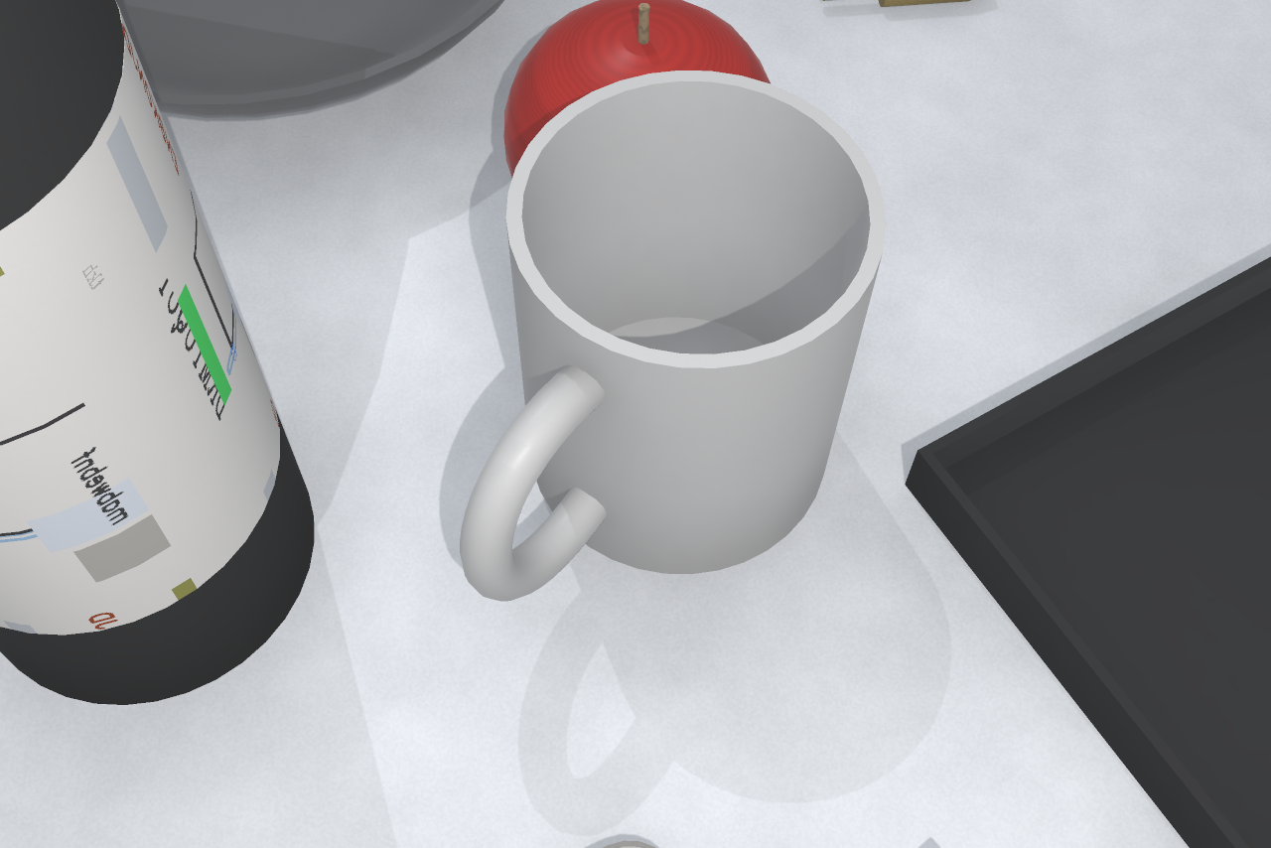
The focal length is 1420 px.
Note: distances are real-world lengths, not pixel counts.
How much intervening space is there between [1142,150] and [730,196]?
14.5 centimetres

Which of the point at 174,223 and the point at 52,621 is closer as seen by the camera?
the point at 174,223

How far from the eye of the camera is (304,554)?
321 millimetres

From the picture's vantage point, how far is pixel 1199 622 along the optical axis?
31.9 cm

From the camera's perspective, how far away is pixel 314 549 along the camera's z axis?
329 millimetres

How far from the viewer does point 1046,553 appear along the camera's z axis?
32.7 centimetres

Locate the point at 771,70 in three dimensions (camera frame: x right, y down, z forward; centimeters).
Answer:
(3.9, -10.1, 40.8)

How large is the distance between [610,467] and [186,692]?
107mm

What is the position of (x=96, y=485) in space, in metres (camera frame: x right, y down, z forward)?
(-0.090, 0.010, 0.237)

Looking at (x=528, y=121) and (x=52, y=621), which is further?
(x=528, y=121)

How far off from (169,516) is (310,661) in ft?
0.226

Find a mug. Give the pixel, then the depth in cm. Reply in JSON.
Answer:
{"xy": [678, 267], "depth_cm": 34.1}

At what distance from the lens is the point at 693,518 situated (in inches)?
11.92

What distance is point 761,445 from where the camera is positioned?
0.923 ft

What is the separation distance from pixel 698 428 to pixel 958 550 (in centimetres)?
9.1

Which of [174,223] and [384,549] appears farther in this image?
[384,549]

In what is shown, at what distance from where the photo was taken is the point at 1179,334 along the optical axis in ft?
1.167

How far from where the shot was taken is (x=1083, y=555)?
0.327 m
